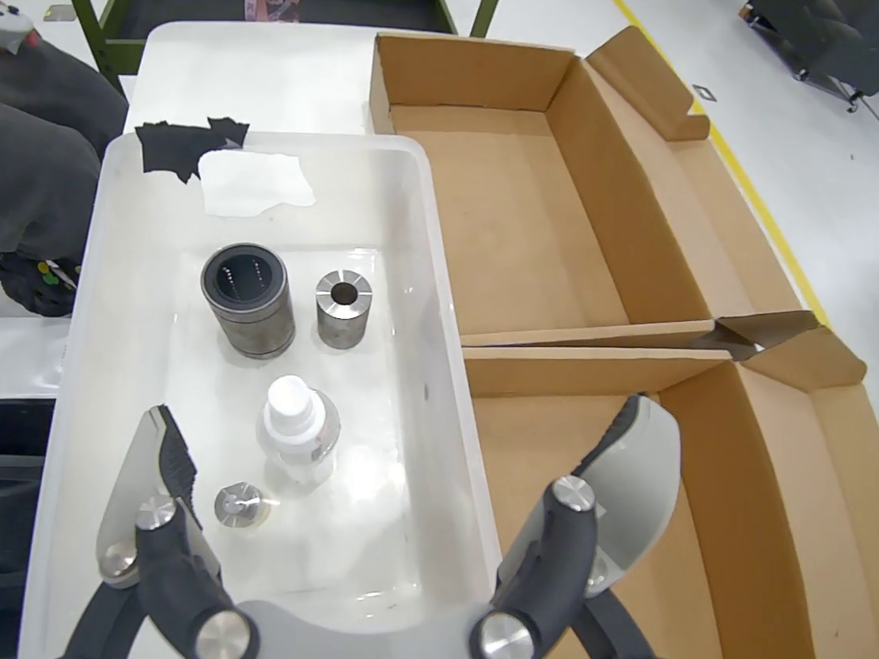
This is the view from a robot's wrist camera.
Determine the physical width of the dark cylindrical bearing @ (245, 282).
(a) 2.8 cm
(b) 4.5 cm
(b) 4.5 cm
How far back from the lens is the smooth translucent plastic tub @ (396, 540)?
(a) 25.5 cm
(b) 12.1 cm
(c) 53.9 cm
(a) 25.5 cm
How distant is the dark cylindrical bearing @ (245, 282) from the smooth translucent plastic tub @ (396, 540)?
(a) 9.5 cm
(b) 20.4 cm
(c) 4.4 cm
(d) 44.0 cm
(b) 20.4 cm
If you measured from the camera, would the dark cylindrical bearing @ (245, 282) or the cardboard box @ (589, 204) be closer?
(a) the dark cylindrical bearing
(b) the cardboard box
(a) the dark cylindrical bearing
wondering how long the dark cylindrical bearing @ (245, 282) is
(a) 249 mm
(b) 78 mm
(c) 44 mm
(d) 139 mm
(b) 78 mm
